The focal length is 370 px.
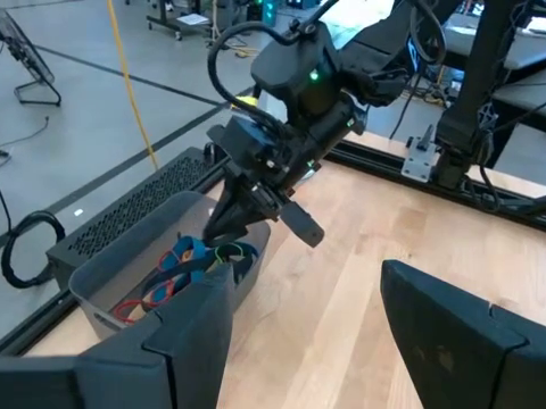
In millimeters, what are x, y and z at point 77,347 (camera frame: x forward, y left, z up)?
(380, 204, -149)

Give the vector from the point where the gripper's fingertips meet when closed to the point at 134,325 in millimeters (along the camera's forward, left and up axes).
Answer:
(-42, 35, -2)

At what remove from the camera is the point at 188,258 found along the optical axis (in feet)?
1.49

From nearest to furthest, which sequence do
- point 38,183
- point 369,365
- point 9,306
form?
1. point 369,365
2. point 9,306
3. point 38,183

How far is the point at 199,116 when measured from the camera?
275.1cm

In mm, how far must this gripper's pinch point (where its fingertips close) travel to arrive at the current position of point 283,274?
393

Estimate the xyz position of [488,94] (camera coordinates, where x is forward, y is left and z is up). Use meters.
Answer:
(0.567, -0.333, 0.169)

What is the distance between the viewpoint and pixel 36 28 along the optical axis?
12.808 ft

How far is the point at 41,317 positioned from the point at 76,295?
0.09 metres

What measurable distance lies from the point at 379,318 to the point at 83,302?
0.33 meters

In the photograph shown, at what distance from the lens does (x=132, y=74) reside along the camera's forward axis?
3.23 meters

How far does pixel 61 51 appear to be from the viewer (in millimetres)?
3460

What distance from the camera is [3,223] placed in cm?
165.9

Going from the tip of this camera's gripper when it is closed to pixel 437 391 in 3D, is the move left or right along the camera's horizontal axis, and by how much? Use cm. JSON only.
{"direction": "right", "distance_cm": 2.5}

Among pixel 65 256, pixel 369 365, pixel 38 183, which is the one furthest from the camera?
pixel 38 183

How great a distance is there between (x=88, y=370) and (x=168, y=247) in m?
0.47

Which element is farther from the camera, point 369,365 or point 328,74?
point 369,365

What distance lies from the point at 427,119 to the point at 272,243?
3114 millimetres

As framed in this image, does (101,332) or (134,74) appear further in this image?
(134,74)

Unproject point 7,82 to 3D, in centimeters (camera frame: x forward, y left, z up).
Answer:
(281.8, 205.6, 94.5)

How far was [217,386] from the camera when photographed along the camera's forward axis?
87 millimetres

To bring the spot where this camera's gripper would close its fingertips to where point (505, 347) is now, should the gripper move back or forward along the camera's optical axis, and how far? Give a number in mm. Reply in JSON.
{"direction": "back", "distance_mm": 52}

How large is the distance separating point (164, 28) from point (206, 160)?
397.1cm

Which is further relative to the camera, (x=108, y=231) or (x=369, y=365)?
(x=108, y=231)

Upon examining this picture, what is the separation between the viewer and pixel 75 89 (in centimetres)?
286.2

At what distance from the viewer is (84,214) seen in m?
1.78

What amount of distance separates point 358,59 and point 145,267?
34.8 centimetres
